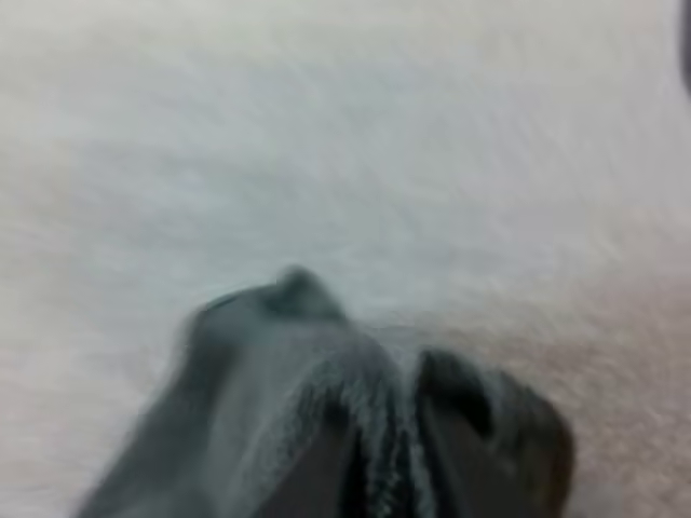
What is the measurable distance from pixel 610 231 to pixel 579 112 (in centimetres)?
7.4

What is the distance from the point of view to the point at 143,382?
0.35 meters

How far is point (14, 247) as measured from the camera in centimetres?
42.3

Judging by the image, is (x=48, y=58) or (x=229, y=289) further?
(x=48, y=58)

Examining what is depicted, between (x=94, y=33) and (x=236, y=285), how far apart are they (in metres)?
0.26

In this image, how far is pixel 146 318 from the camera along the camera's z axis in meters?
0.37

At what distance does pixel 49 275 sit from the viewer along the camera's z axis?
0.41 metres

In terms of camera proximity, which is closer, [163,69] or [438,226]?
[438,226]

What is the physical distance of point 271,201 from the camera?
38.3cm

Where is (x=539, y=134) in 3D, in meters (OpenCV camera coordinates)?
(0.100, -0.072, 0.354)

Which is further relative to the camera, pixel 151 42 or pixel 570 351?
pixel 151 42

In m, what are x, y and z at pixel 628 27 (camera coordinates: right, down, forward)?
(0.153, -0.134, 0.368)

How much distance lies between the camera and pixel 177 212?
0.40 metres

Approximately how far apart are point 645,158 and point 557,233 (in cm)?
5.9

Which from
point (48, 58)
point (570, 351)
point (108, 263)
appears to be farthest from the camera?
point (48, 58)

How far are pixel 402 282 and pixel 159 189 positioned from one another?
173 mm

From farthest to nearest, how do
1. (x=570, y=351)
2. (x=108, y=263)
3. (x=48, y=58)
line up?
(x=48, y=58) → (x=108, y=263) → (x=570, y=351)

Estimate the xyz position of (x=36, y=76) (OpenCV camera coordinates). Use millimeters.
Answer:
(-235, -143, 491)

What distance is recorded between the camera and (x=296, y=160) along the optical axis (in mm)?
391

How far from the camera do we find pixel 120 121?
447mm

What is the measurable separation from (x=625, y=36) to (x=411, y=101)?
4.79 inches

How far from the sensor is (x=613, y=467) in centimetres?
27.3

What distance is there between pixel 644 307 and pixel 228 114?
270 mm
